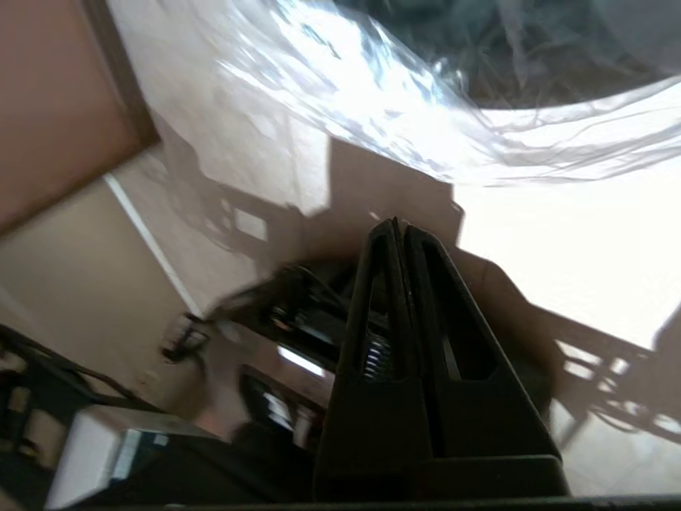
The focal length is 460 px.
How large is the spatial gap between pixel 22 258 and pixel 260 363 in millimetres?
653

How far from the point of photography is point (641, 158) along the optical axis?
406 mm

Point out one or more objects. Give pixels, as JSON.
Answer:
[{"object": "bag", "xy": [375, 99]}]

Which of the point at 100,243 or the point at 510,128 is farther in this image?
the point at 100,243

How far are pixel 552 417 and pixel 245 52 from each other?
0.700m

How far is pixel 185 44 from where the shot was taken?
64.9 centimetres

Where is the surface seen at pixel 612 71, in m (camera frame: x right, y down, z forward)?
(0.217, -0.147, 0.352)

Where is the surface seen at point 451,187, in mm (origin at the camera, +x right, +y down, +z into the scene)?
(134, -83, 548)

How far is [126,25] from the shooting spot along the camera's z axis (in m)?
0.693

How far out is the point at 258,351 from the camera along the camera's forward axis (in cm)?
53.4

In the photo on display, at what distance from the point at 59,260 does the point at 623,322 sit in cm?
102.3

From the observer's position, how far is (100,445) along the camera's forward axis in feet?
1.481

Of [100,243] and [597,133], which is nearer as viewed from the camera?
[597,133]

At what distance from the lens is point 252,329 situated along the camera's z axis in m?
0.507

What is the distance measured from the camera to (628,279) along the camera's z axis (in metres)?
0.491

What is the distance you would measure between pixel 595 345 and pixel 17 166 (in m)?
0.821

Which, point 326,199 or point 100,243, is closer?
point 326,199

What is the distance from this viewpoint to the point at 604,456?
28.03 inches
